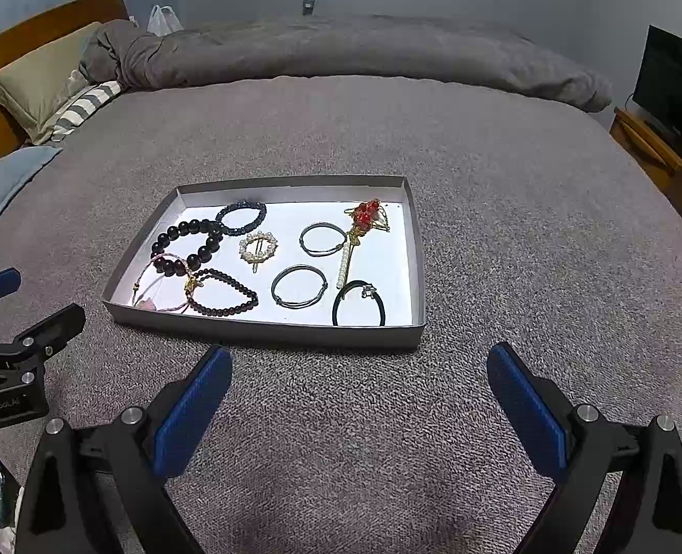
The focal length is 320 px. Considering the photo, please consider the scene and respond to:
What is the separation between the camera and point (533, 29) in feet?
4.606

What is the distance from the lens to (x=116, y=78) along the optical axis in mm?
773

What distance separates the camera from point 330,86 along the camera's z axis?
63.9 centimetres

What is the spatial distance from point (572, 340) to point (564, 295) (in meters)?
0.050

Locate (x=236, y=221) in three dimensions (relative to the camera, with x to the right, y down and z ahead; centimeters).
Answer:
(-12.1, -6.2, 34.9)

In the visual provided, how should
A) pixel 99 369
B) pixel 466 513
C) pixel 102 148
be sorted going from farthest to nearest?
pixel 102 148 → pixel 99 369 → pixel 466 513

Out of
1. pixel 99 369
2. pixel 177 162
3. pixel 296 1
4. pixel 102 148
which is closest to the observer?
pixel 99 369

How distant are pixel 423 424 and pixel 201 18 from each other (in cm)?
263.8

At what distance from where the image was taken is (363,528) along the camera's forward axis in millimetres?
166

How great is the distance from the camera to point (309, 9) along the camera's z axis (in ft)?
5.161

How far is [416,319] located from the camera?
0.247m

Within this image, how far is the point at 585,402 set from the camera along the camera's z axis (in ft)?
0.632

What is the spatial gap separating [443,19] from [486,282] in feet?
4.285

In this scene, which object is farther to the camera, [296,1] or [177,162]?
[296,1]

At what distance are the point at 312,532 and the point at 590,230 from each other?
16.95 inches

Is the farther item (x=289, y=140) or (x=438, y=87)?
(x=438, y=87)

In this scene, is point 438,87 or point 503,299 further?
point 438,87

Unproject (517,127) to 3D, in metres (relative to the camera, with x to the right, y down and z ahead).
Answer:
(0.338, -0.286, 0.497)

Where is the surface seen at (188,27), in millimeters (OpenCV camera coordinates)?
(-1149, -1791, 1586)

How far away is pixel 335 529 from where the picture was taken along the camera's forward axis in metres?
0.167

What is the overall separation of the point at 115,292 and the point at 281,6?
2.260 meters

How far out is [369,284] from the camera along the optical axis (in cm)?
27.6

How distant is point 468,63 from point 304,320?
2.487 ft
